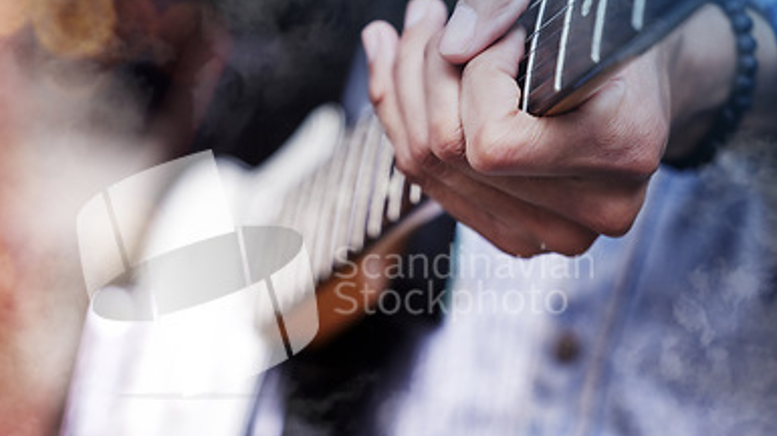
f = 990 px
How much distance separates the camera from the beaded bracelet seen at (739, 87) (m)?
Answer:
0.368
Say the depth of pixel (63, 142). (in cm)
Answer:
50.4
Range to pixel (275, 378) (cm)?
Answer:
46.5
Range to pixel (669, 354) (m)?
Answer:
0.398
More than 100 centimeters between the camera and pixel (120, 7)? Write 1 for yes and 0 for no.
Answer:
0
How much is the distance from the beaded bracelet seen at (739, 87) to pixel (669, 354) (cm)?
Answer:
10.7
